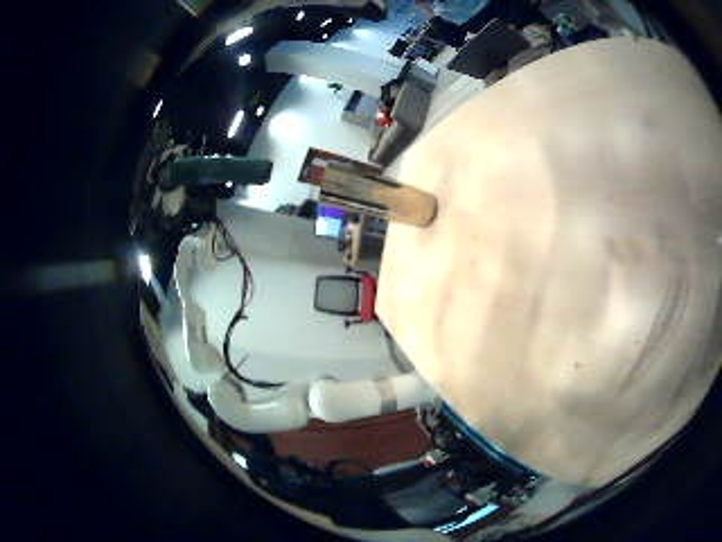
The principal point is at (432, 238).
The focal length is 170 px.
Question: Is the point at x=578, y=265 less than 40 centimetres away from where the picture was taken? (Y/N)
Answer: Y

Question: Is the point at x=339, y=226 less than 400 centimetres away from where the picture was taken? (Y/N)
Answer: Y

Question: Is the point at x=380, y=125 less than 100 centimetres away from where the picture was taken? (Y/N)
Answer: N

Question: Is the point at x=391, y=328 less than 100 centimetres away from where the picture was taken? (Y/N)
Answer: Y

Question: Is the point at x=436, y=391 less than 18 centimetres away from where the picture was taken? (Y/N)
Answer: N

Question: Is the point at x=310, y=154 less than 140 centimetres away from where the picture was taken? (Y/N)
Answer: N

